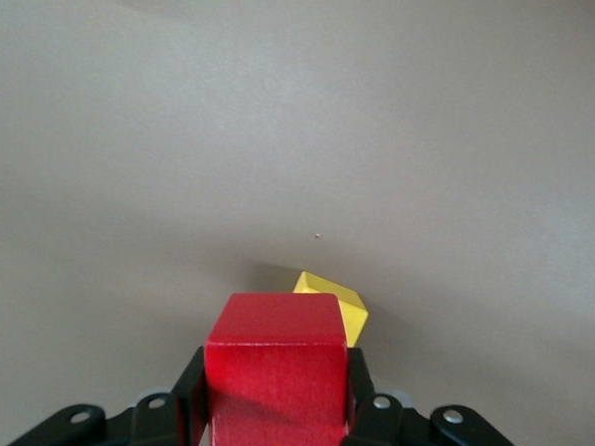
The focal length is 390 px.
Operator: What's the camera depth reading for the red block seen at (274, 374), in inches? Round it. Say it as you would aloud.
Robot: five inches
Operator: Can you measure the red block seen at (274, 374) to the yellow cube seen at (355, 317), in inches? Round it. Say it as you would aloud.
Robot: six inches
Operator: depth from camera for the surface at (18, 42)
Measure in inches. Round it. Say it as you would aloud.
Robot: eleven inches
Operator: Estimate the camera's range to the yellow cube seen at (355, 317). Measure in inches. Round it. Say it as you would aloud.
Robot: eleven inches
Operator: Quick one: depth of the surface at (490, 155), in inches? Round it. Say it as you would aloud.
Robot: twelve inches
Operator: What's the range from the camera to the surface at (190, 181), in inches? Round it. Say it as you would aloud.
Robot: twelve inches
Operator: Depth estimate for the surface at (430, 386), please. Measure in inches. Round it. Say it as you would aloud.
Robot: thirteen inches
